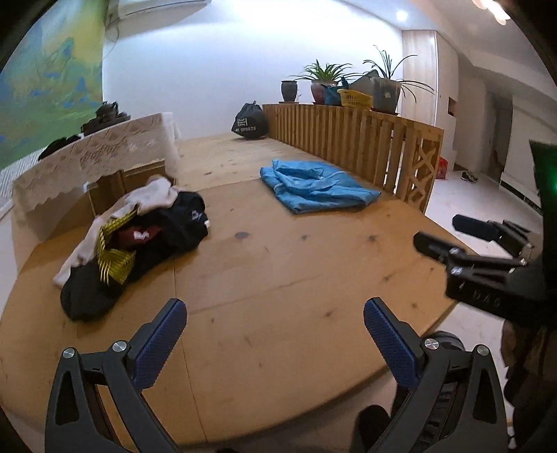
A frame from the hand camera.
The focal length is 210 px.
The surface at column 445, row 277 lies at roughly 312 millimetres from the camera.
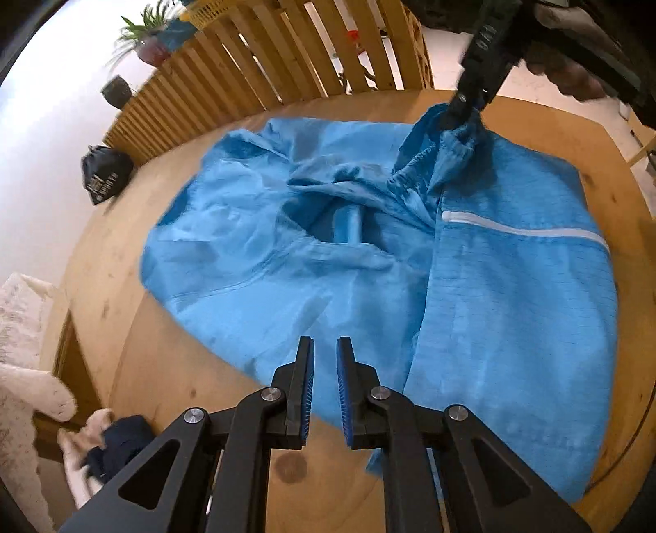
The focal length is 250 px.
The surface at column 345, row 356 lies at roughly 97 millimetres from the camera.
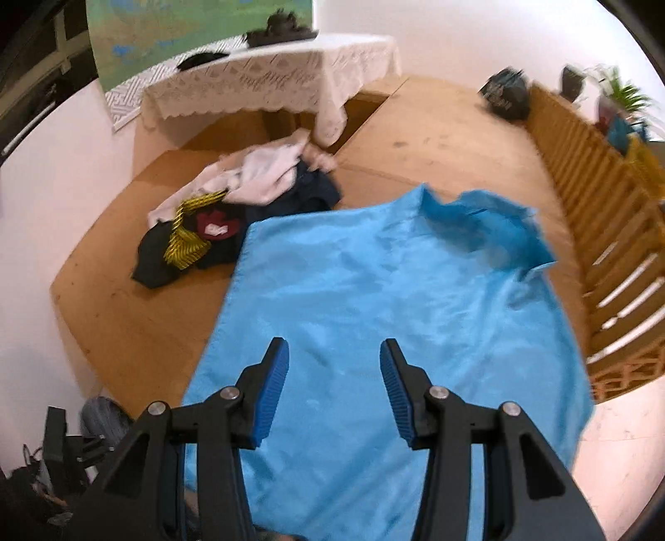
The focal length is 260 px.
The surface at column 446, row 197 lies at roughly 472 millimetres from the camera.
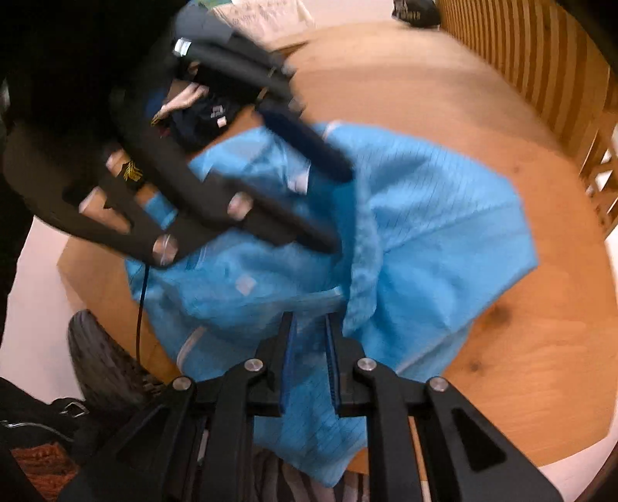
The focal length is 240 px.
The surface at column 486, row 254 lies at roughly 125 millimetres from the camera.
